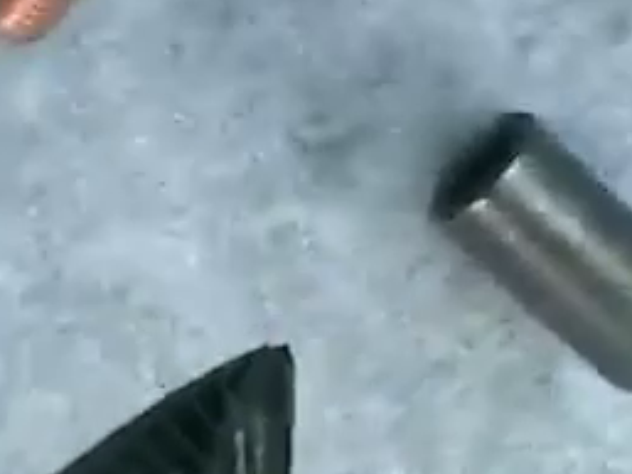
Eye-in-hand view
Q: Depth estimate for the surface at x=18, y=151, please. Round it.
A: 0.14 m
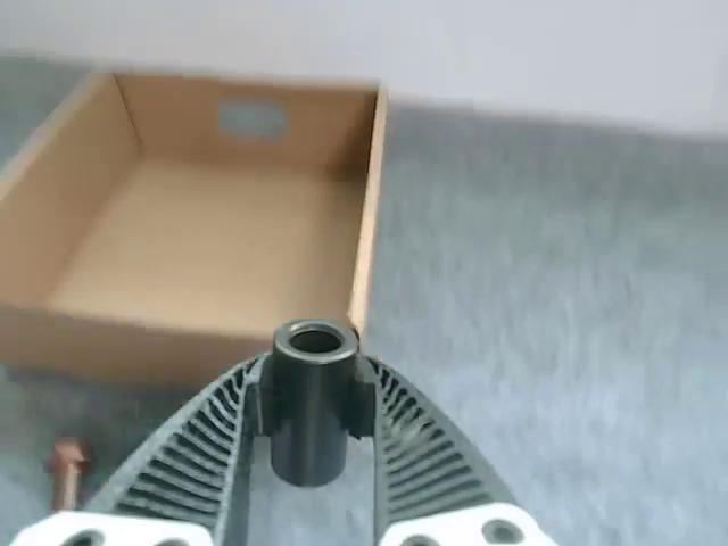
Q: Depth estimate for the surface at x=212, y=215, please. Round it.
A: 0.34 m
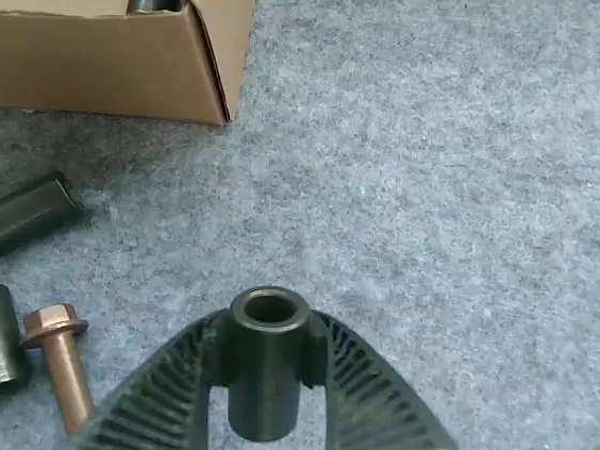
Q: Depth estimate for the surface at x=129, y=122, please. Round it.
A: 0.19 m
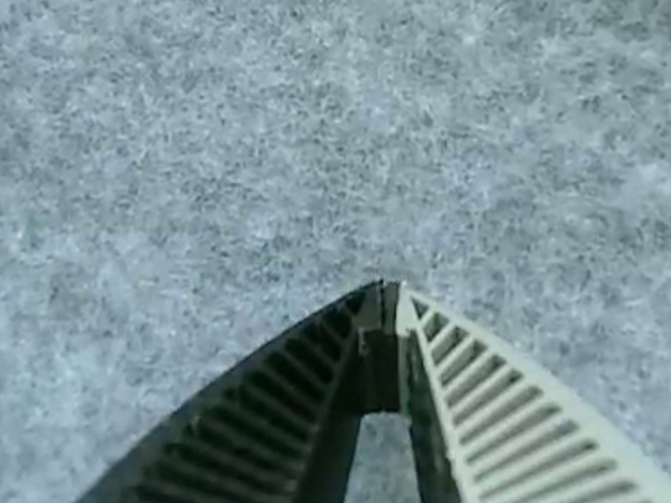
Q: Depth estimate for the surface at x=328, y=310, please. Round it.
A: 0.12 m
